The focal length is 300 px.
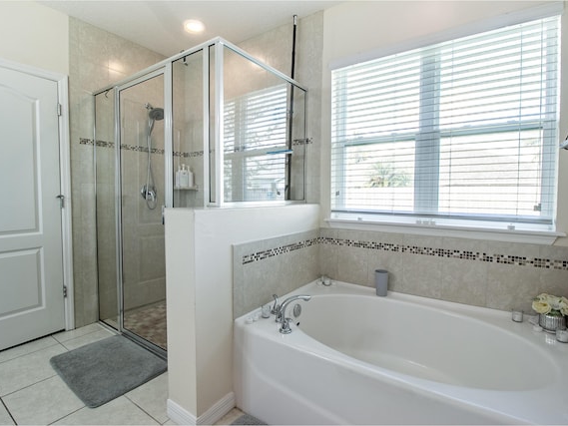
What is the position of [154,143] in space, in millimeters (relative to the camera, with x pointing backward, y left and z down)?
(-2262, 998, -536)

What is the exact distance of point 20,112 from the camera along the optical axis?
7.10 ft

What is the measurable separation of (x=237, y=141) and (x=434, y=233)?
1.42 m

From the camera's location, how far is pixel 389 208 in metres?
2.19

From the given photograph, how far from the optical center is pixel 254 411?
1.58m

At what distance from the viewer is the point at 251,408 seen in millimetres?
1590

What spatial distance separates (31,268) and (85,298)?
0.49m

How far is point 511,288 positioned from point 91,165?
3.25m

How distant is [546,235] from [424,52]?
1.34 metres

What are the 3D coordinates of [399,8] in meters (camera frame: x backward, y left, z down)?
(-2.06, -0.78, -1.39)

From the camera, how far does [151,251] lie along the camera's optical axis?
239 cm

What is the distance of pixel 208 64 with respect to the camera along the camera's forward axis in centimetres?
175

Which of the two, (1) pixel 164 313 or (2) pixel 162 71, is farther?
(1) pixel 164 313

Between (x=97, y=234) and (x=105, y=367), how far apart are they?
118 centimetres

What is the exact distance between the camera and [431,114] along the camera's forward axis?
2.01 metres

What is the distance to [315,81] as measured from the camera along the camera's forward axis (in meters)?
2.43

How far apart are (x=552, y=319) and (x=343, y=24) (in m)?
2.30

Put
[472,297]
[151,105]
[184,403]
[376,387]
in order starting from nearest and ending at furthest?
1. [376,387]
2. [184,403]
3. [472,297]
4. [151,105]

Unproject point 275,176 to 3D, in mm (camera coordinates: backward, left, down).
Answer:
(-2268, 72, -281)

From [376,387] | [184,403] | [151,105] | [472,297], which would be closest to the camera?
[376,387]

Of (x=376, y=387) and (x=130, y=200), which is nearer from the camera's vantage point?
(x=376, y=387)

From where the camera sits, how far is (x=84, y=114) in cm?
252

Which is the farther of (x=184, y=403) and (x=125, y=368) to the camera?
(x=125, y=368)
